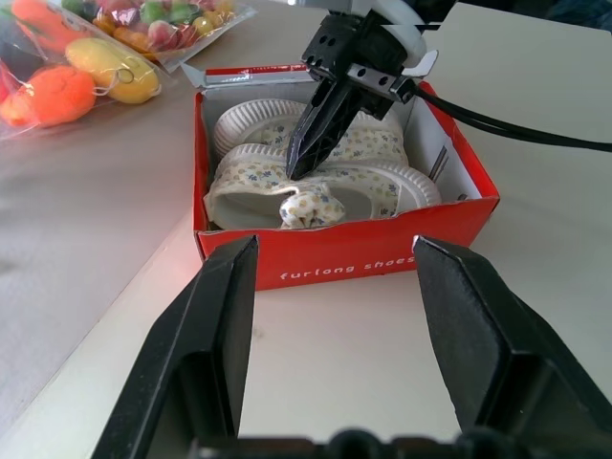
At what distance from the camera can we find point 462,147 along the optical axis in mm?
261

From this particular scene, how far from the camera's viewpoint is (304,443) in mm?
48

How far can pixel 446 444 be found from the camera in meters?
0.048

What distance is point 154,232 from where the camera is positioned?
27.5cm

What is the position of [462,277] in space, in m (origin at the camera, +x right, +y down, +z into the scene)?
(0.031, 0.009, 0.073)

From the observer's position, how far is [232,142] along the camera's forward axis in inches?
10.63

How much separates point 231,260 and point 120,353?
0.192m

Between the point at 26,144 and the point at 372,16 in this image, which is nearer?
the point at 372,16

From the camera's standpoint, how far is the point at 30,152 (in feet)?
1.036

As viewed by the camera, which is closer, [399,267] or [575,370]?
[575,370]

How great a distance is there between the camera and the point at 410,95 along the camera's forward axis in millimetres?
214

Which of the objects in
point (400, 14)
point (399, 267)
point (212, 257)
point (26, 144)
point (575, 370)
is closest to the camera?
point (575, 370)

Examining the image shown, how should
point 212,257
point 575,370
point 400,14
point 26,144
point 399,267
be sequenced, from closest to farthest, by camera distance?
point 575,370 < point 212,257 < point 400,14 < point 399,267 < point 26,144

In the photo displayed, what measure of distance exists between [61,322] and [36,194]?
4.63 inches

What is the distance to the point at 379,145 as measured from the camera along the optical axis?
28.7cm

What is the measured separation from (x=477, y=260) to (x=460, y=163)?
207mm

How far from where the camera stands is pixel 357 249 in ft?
0.757

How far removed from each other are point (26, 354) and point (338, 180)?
8.45 inches

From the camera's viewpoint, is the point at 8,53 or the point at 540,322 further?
the point at 8,53

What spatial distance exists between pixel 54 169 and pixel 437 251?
328mm

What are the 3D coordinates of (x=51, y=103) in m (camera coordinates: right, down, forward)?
(-0.214, -0.107, 0.312)

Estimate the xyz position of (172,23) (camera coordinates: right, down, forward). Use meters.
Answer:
(-0.144, -0.225, 0.403)
